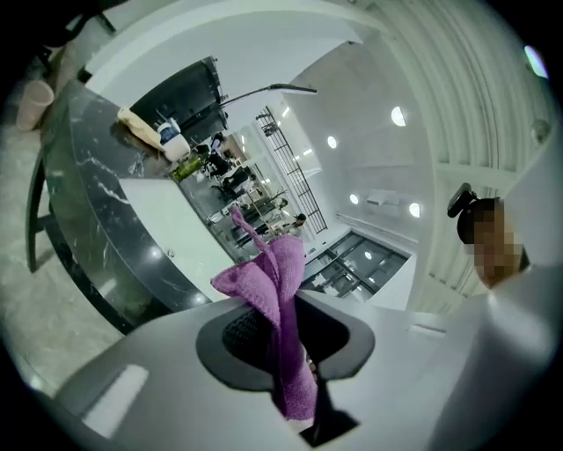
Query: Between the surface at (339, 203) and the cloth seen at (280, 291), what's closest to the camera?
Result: cloth seen at (280, 291)
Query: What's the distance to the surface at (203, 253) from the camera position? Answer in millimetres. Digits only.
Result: 380
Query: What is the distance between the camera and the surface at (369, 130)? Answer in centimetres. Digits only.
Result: 359.7
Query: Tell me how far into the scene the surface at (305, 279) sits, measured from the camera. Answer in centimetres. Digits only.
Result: 572.5
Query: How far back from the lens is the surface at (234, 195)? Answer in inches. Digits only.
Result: 146.0
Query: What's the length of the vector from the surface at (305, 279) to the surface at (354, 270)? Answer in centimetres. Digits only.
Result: 215.8
